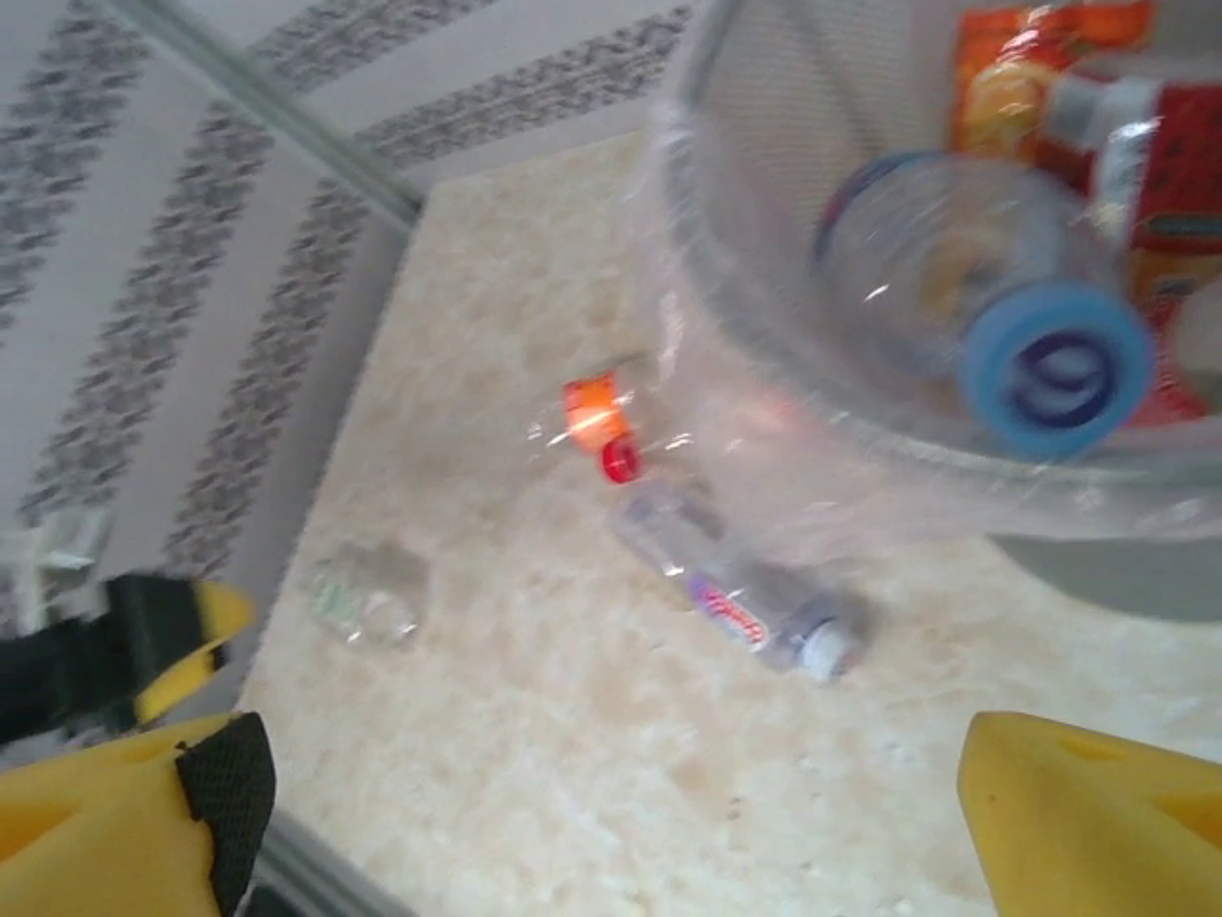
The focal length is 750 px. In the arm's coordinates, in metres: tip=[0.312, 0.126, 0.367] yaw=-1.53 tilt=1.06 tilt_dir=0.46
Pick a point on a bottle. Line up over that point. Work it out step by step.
Bottle: at (791, 621)
Spot straight below the gripper: (1051, 820)
Error right in the image ≈ -0.097 m
Error up in the image ≈ 0.101 m
Image right, in the arm's axes = (cos(yaw), sin(yaw)) = (cos(-1.53), sin(-1.53)) = (0.041, -0.999)
Image up, in the arm's axes = (-sin(yaw), cos(yaw)) = (0.999, 0.041)
Move = error right × image right + error up × image up = -0.097 × (0.041, -0.999) + 0.101 × (0.999, 0.041) = (0.097, 0.101) m
Goal = tip + move = (0.312, 0.126) + (0.097, 0.101) = (0.409, 0.227) m
Length of the move = √(0.097² + 0.101²) = 0.140 m
Lined up before moving (within 0.02 m)? 0.140 ≥ 0.02, so no
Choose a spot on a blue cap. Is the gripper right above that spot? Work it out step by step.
Blue cap: at (1058, 358)
Spot straight below the gripper: (1051, 820)
Error right in the image ≈ 0.059 m
Error up in the image ≈ 0.070 m
Image right, in the arm's axes = (cos(yaw), sin(yaw)) = (cos(-1.53), sin(-1.53)) = (0.041, -0.999)
Image up, in the arm's axes = (-sin(yaw), cos(yaw)) = (0.999, 0.041)
Move = error right × image right + error up × image up = 0.059 × (0.041, -0.999) + 0.070 × (0.999, 0.041) = (0.072, -0.056) m
Goal = tip + move = (0.312, 0.126) + (0.072, -0.056) = (0.384, 0.070) m
Length of the move = √(0.072² + (-0.056)²) = 0.091 m
Lined up (within 0.02 m)? 0.091 ≥ 0.02, so no
